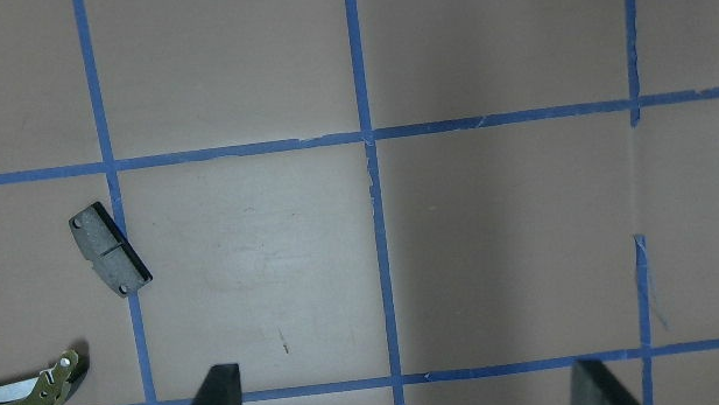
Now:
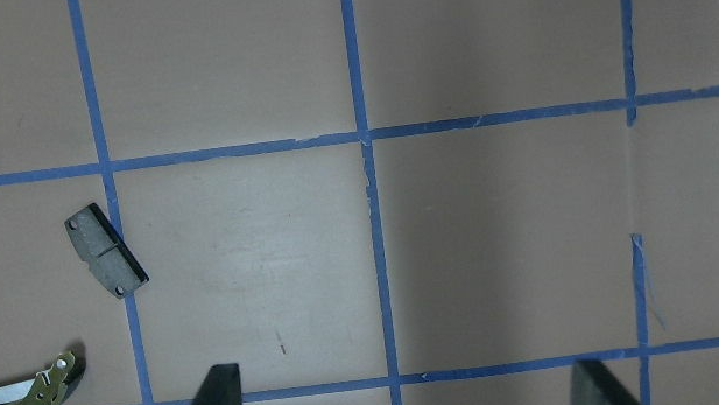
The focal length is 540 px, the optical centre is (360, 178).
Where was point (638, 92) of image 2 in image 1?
[641, 93]
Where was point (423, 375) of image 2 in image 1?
[426, 375]
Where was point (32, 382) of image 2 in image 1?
[35, 380]
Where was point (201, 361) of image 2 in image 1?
[203, 360]
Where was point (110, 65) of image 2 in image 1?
[114, 65]
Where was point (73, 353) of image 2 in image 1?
[77, 351]
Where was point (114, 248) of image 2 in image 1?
[118, 246]
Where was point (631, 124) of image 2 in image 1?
[634, 125]
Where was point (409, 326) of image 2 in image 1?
[412, 326]
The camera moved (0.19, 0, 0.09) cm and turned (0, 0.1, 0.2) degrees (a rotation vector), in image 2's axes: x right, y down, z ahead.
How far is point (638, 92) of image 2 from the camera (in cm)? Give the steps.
In image 1: (641, 93)
Lens distortion: small
With the camera's turn undone = (641, 93) rotated by (0, -0.1, -0.2) degrees = (640, 92)
Shift in x = 640 - 638 = 2 px, too small to triangulate
Depth ~ 48.7 cm
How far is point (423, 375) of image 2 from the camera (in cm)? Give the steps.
In image 1: (426, 375)
Lens distortion: small
With the camera's turn undone = (426, 375) rotated by (0, -0.1, -0.2) degrees = (426, 375)
Shift in x = 426 - 423 = 3 px, too small to triangulate
Depth ~ 52.4 cm
